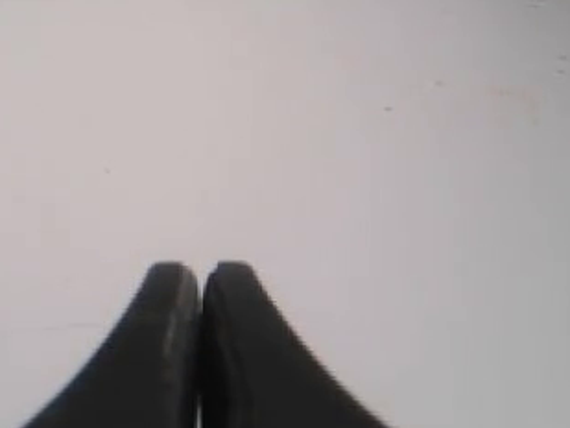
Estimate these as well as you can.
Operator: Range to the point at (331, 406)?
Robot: Maybe 8.6 cm.
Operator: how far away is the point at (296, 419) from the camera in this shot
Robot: Maybe 8.2 cm.
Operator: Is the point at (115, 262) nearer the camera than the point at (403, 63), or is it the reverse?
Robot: It looks like the point at (115, 262) is nearer.
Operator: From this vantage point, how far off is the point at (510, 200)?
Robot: The depth is 44.2 cm.
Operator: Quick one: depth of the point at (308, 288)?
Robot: I'd say 38.9 cm.
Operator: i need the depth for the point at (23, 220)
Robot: Estimated at 41.3 cm.
